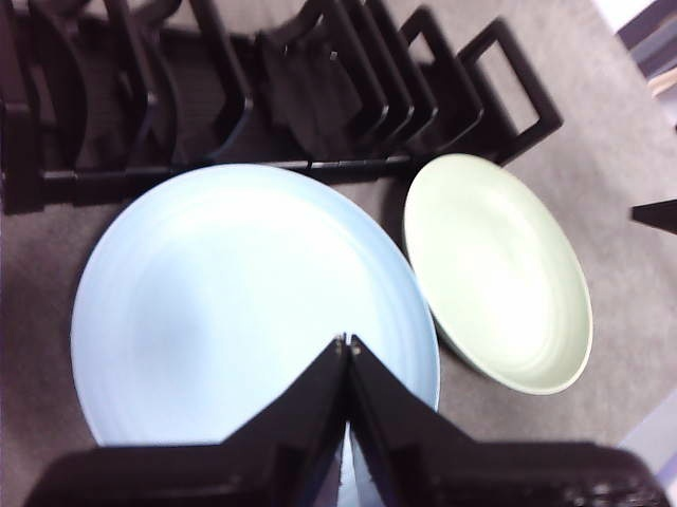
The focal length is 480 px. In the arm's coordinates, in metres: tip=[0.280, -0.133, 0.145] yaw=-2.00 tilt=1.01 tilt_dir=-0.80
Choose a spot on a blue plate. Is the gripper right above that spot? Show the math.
Blue plate: at (244, 306)
Where the gripper would land: (207, 438)
Offset right in the image ≈ 0.010 m
Offset up in the image ≈ 0.070 m
Image right, in the arm's axes = (cos(yaw), sin(yaw)) = (cos(-2.00), sin(-2.00)) = (-0.416, -0.909)
Image up, in the arm's axes = (-sin(yaw), cos(yaw)) = (0.909, -0.416)
Move = offset right × image right + offset up × image up = 0.010 × (-0.416, -0.909) + 0.070 × (0.909, -0.416) = (0.059, -0.038) m
Target = tip + move = (0.280, -0.133) + (0.059, -0.038) = (0.339, -0.171) m
Length of the move = √(0.059² + (-0.038)²) = 0.070 m
Lined up (within 0.02 m)? 0.070 ≥ 0.02, so no
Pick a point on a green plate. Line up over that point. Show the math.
Green plate: at (497, 269)
Where the gripper would land: (207, 438)
Offset right in the image ≈ 0.224 m
Offset up in the image ≈ 0.155 m
Image right, in the arm's axes = (cos(yaw), sin(yaw)) = (cos(-2.00), sin(-2.00)) = (-0.416, -0.909)
Image up, in the arm's axes = (-sin(yaw), cos(yaw)) = (0.909, -0.416)
Move = offset right × image right + offset up × image up = 0.224 × (-0.416, -0.909) + 0.155 × (0.909, -0.416) = (0.048, -0.268) m
Target = tip + move = (0.280, -0.133) + (0.048, -0.268) = (0.328, -0.401) m
Length of the move = √(0.048² + (-0.268)²) = 0.272 m
Lined up already (within 0.02 m)? 0.272 ≥ 0.02, so no
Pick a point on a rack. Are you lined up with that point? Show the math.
Rack: at (276, 95)
Where the gripper would land: (207, 438)
Offset right in the image ≈ 0.007 m
Offset up in the image ≈ 0.220 m
Image right, in the arm's axes = (cos(yaw), sin(yaw)) = (cos(-2.00), sin(-2.00)) = (-0.416, -0.909)
Image up, in the arm's axes = (-sin(yaw), cos(yaw)) = (0.909, -0.416)
Move = offset right × image right + offset up × image up = 0.007 × (-0.416, -0.909) + 0.220 × (0.909, -0.416) = (0.197, -0.098) m
Target = tip + move = (0.280, -0.133) + (0.197, -0.098) = (0.477, -0.231) m
Length of the move = √(0.197² + (-0.098)²) = 0.220 m
Lined up (within 0.02 m)? 0.220 ≥ 0.02, so no
